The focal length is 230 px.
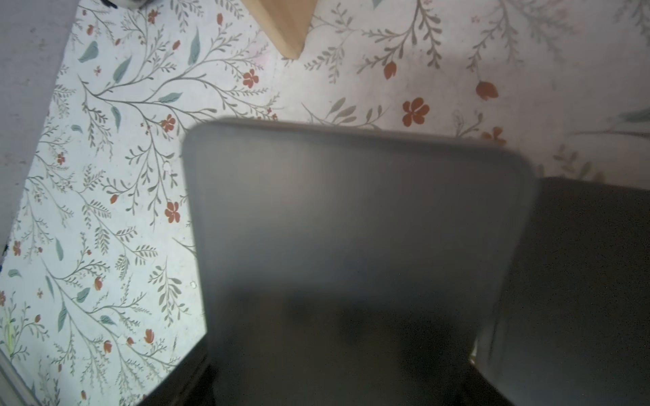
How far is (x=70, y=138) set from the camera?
0.832 feet

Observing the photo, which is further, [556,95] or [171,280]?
[171,280]

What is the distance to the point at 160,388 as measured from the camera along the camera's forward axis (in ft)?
0.20

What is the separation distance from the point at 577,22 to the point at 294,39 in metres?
0.16

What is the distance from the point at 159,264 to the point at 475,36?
11.20 inches

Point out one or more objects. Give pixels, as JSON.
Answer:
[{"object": "dark grey case", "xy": [351, 217]}]

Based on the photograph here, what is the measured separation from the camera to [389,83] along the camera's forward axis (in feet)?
0.48

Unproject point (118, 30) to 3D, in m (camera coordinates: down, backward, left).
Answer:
(-0.164, -0.238, 0.214)

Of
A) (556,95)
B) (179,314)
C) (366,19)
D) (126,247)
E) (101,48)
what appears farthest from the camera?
(101,48)

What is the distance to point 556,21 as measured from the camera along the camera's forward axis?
122mm

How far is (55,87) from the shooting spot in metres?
0.27

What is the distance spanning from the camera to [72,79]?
259 mm

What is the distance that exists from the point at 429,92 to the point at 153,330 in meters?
0.28

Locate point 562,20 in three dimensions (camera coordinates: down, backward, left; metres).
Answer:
(-0.089, -0.121, -0.129)

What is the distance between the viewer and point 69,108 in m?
0.26

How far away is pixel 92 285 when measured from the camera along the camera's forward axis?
22.9 cm

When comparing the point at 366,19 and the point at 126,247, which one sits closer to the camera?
the point at 366,19

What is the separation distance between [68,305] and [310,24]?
350mm
